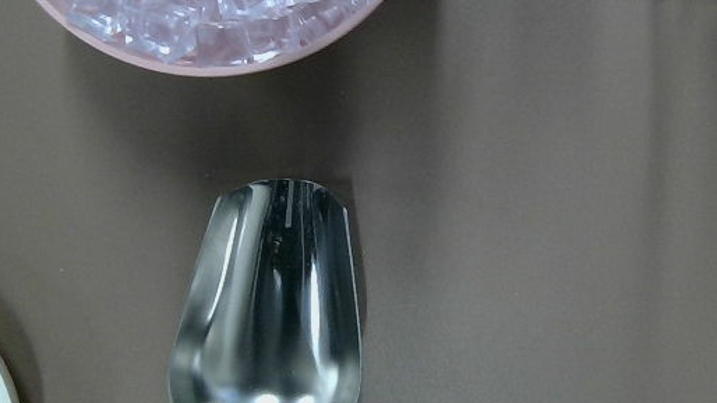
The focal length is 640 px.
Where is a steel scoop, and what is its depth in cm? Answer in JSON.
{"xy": [265, 359], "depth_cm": 33.1}
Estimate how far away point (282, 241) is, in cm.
33.9
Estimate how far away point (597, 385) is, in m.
0.353
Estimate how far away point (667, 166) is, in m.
0.349
